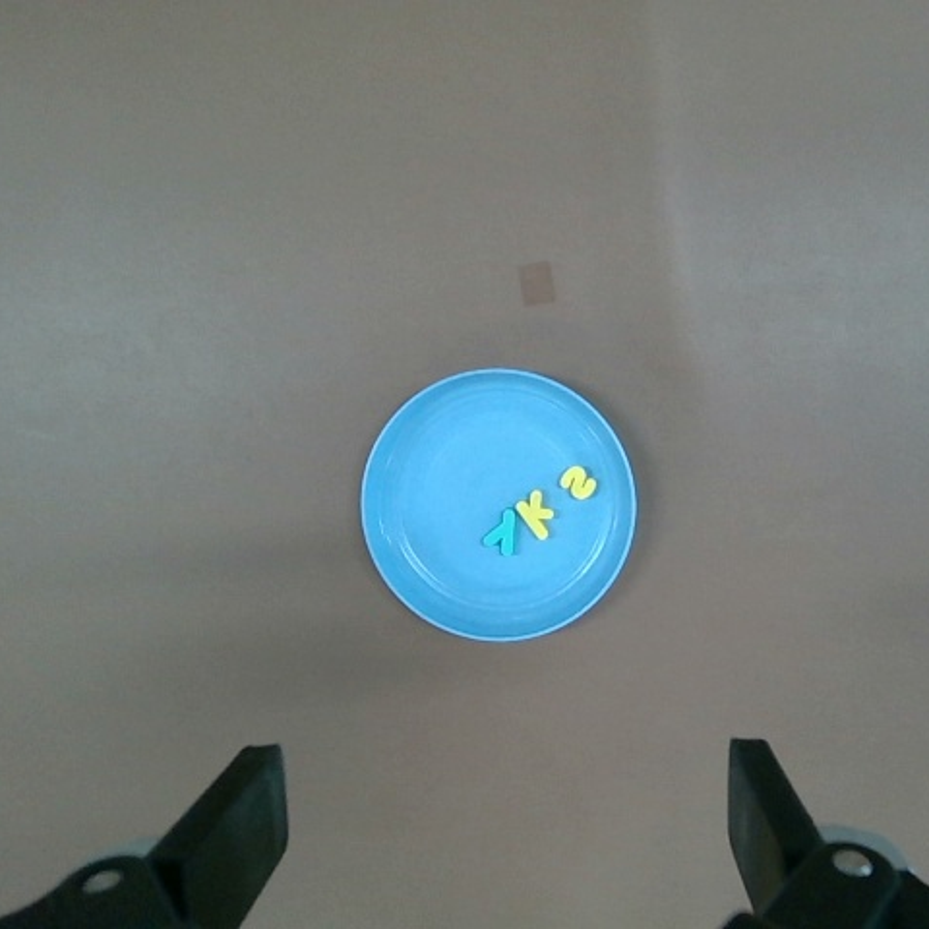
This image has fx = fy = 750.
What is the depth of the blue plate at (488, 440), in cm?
53.8
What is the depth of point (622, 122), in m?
0.532
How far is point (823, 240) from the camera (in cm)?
53.7
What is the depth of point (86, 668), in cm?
58.1
